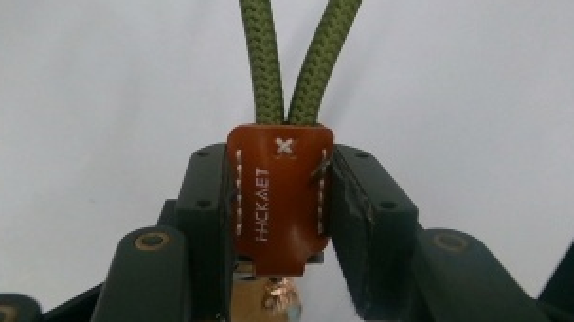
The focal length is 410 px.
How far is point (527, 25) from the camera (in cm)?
17.9
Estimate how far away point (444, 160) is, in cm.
17.8
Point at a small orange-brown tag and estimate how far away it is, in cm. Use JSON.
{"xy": [279, 154], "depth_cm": 10.0}
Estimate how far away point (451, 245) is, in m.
0.076
